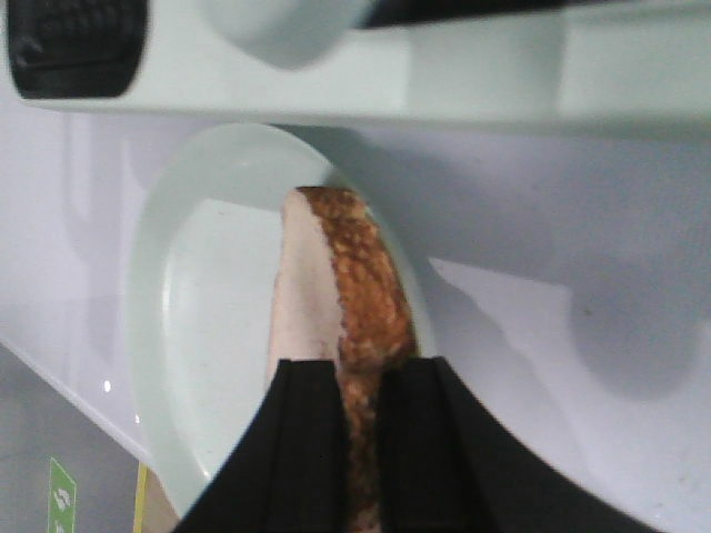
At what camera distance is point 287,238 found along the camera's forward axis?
15.2 centimetres

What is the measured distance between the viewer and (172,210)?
0.781ft

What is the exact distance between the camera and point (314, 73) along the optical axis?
115mm

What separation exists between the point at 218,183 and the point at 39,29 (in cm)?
9.0

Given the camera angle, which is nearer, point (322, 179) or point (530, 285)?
point (530, 285)

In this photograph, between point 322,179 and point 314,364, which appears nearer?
point 314,364

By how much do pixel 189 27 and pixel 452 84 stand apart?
0.267ft

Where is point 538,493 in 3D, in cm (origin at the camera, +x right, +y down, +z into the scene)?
(2.5, 3.2, 7.4)

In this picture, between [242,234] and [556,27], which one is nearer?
[556,27]

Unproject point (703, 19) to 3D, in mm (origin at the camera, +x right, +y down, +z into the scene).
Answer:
(44, -29, 69)

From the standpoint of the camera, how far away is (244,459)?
0.281ft

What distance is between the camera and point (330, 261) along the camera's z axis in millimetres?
115

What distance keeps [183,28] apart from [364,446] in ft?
0.373

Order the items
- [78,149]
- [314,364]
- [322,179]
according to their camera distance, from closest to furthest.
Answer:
1. [314,364]
2. [322,179]
3. [78,149]

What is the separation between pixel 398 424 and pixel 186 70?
10.6 cm

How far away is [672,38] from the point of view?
0.234 ft

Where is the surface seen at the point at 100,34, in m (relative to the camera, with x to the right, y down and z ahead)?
(-0.080, -0.070, 0.176)

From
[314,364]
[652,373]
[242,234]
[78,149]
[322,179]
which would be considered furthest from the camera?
[78,149]

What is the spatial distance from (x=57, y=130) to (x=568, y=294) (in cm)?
33.8

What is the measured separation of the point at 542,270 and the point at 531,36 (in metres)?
0.076

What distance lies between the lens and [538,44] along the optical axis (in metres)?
0.083

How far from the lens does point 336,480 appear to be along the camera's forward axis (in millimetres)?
84

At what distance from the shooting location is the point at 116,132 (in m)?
0.302
